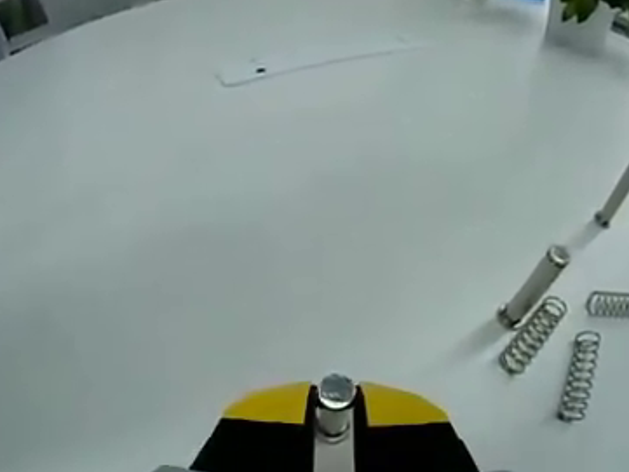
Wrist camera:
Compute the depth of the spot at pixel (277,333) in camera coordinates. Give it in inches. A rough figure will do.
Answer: 7
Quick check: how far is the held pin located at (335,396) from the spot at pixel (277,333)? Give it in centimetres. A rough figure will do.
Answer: 8
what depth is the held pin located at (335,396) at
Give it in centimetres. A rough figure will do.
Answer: 10
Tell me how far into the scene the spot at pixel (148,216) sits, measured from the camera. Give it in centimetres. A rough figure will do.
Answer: 23
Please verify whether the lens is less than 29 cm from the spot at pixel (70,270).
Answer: yes
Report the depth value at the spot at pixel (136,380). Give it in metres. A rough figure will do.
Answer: 0.16
